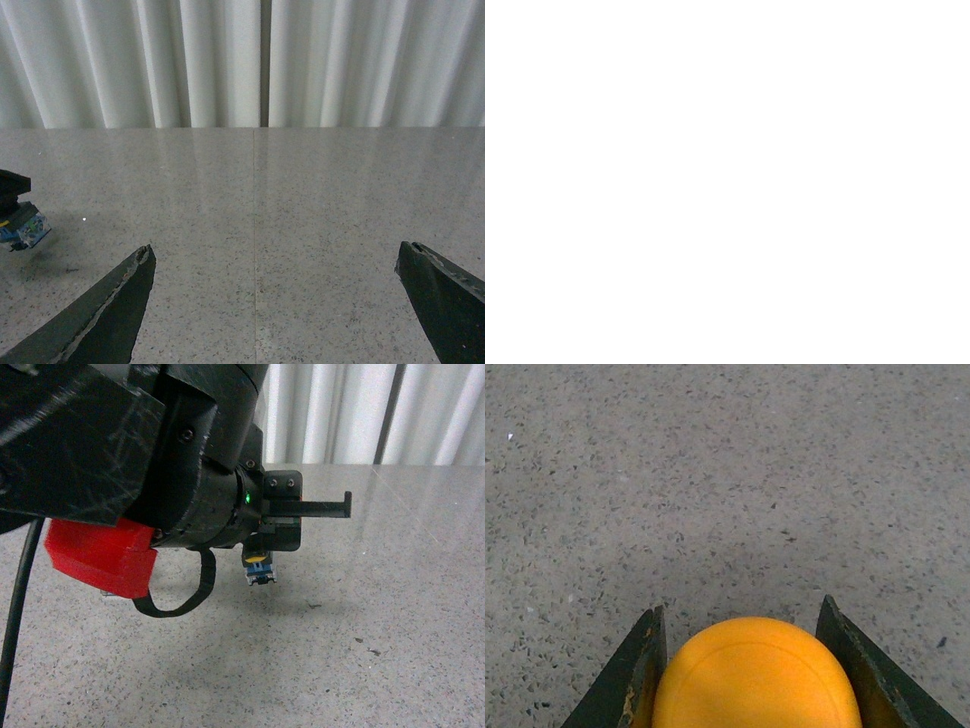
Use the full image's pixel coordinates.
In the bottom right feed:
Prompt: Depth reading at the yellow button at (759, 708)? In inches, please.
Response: 3.0 inches

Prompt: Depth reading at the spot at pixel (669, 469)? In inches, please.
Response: 7.9 inches

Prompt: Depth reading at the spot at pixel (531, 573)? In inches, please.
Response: 6.7 inches

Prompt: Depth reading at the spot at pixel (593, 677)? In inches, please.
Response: 6.2 inches

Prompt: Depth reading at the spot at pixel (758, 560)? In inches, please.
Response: 7.4 inches

